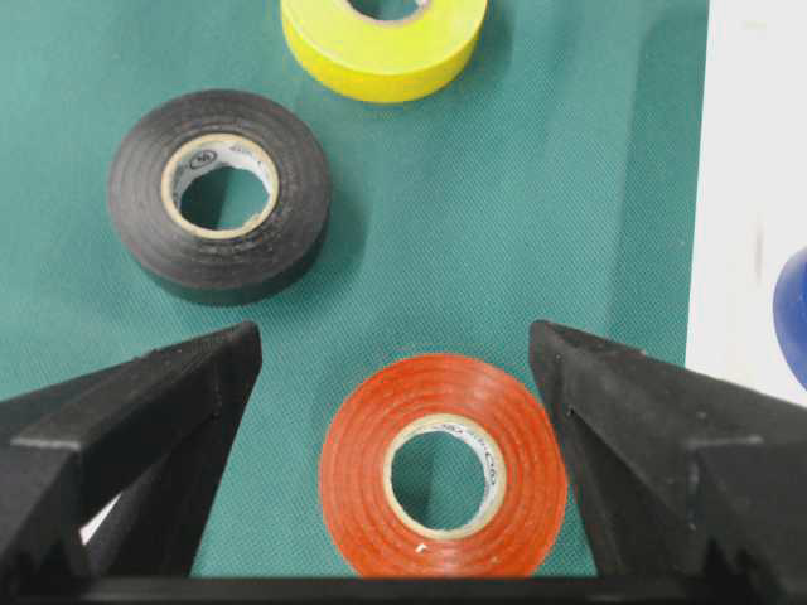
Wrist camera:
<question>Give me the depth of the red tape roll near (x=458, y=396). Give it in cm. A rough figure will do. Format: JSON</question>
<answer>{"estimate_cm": 24}</answer>
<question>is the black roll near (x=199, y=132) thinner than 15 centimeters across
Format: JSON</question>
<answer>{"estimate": true}</answer>
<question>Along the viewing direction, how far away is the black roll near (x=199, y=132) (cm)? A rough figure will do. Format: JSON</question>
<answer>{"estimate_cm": 26}</answer>
